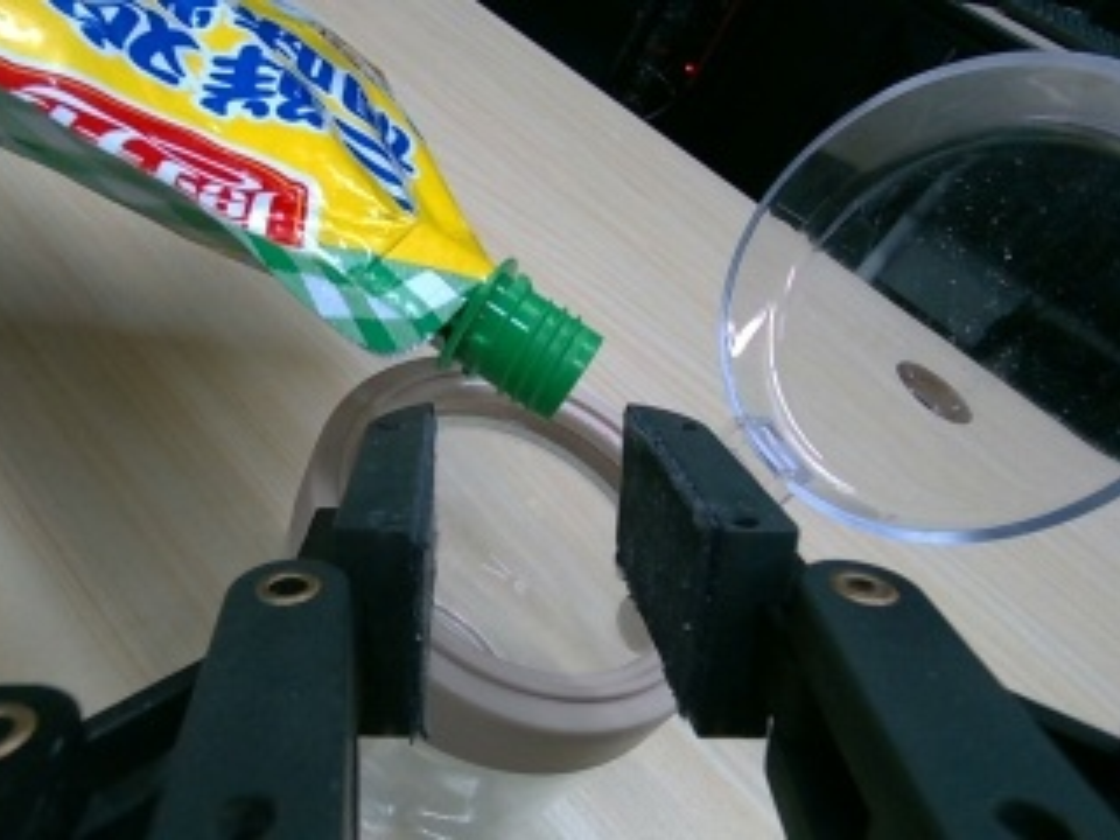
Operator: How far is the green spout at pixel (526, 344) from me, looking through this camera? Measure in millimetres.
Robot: About 113 millimetres.
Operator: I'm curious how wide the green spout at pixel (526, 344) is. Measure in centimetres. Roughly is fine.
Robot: About 2 centimetres.
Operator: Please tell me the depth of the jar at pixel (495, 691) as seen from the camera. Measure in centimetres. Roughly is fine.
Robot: About 11 centimetres.
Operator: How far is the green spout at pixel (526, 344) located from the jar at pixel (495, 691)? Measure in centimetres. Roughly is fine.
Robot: About 5 centimetres.
